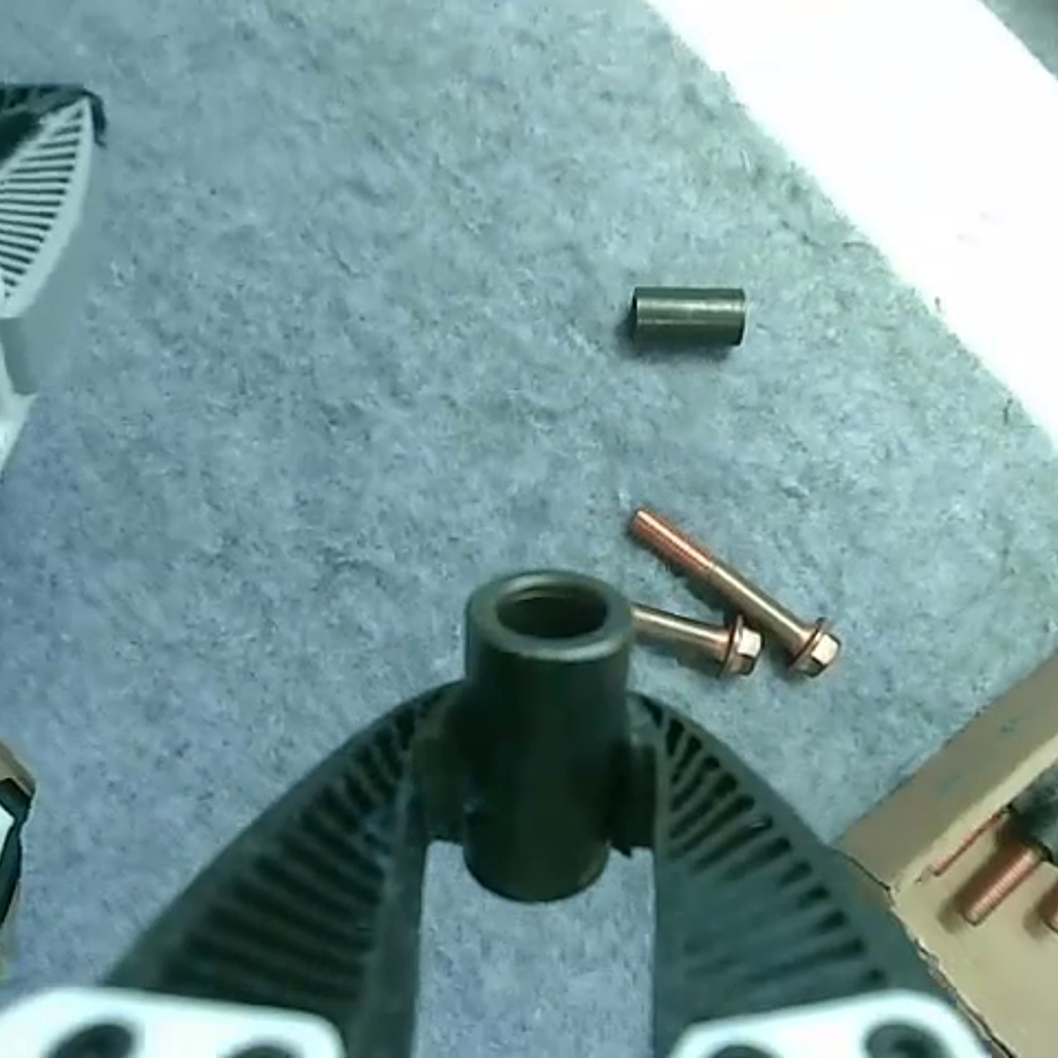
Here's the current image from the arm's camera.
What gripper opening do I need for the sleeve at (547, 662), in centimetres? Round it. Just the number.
2
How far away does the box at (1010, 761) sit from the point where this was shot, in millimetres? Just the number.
268
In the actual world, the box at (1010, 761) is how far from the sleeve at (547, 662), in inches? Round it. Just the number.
8
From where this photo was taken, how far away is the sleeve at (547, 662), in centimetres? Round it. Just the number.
10
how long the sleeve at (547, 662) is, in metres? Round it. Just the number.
0.04
